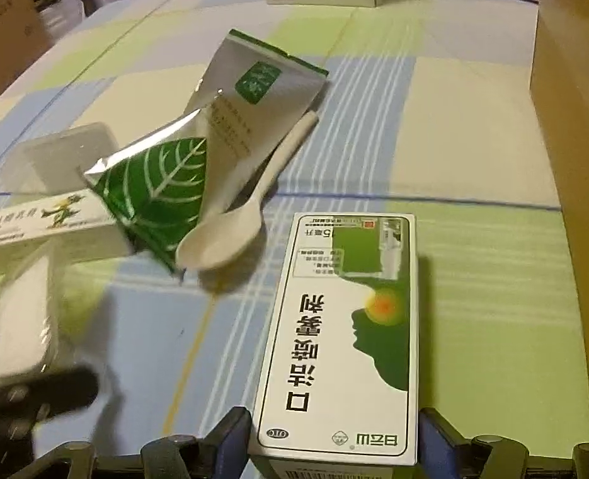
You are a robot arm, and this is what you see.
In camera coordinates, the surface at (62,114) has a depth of 41.9 cm.
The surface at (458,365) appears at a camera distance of 18.4 cm.
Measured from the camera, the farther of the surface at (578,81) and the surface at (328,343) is the surface at (578,81).
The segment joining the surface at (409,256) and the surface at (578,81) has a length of 12.8 cm.
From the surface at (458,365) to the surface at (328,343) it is 6.8 cm.
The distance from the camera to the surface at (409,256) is 17.1 cm.
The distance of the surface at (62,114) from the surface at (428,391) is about 41.8 cm.
